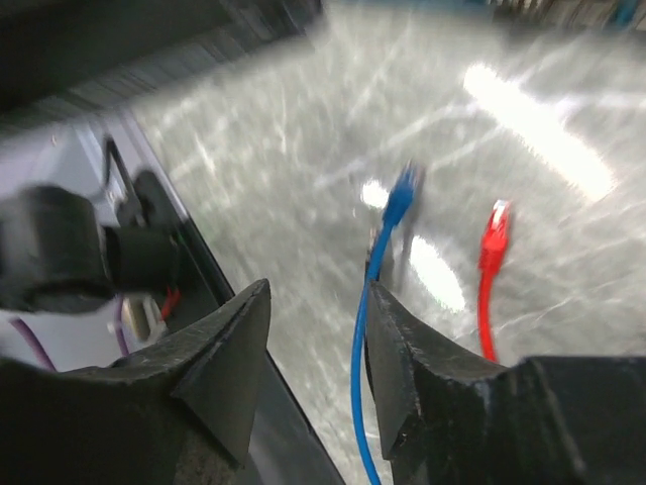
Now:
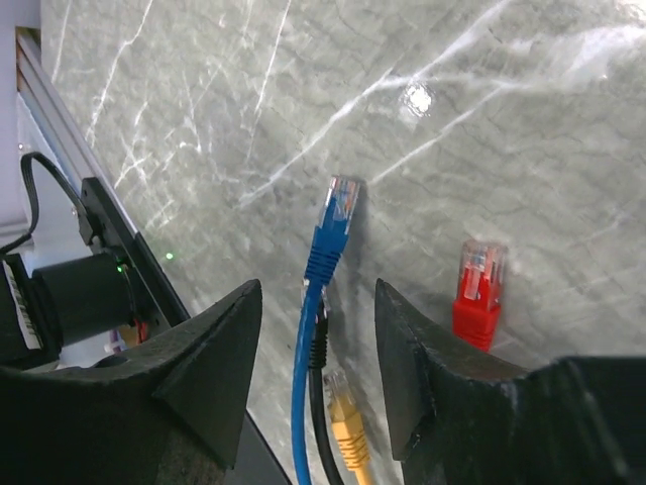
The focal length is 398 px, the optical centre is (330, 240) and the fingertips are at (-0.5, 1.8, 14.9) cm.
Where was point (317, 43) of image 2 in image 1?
[403, 89]
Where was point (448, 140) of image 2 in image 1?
[483, 147]
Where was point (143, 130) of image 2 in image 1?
[225, 134]
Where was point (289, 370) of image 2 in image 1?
[332, 314]
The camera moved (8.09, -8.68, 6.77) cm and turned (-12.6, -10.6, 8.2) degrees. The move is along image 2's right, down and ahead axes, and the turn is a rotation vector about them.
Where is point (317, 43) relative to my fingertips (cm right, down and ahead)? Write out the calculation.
Match in image 1: (403, 89)
Lens distortion: small
With the camera's turn undone = (403, 89) rotated by (12.6, 10.6, -8.2) degrees = (463, -51)
Shift in x = 463 - 317 = 146 px
Pixels from centre = 463 - 330 = 133 px
Depth = (focal length × move right - pixels from centre × move ahead) / shift = (398 × 8.09 - 133 × 6.77) / 146 = (3219.82 - 900.41) / 146 = 2319.41 / 146 = 15.9 cm
Right of the camera = (x - centre x) × depth / focal length = (317 - 330) × 15.9 / 398 = -0.5 cm
Down from the camera = (y - centre y) × depth / focal length = (43 - 240) × 15.9 / 398 = -7.9 cm
Offset = (right, down, depth) - fingertips = (-0.5, -7.9, 15.9) - (-0.5, 1.8, 14.9) = (0.0, -9.7, 1.0) cm
Between the fingers? no
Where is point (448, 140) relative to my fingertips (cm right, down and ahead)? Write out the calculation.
Match in image 1: (483, 147)
Lens distortion: small
With the camera's turn undone = (483, 147) rotated by (12.6, 10.6, -8.2) degrees = (569, 1)
Shift in y = 1 - 140 = -139 px
Pixels from centre = 1 - 240 = -239 px
Depth = (focal length × move down - pixels from centre × move ahead) / shift = (398 × (-8.68) - (-239) × 6.77) / (-139) = (-3454.64 - (-1618.03)) / (-139) = -1836.61 / (-139) = 13.2 cm
Right of the camera = (x - centre x) × depth / focal length = (448 - 330) × 13.2 / 398 = 3.9 cm
Down from the camera = (y - centre y) × depth / focal length = (140 - 240) × 13.2 / 398 = -3.3 cm
Offset = (right, down, depth) - fingertips = (3.9, -3.3, 13.2) - (-0.5, 1.8, 14.9) = (4.4, -5.1, -1.7) cm
Between the fingers? no
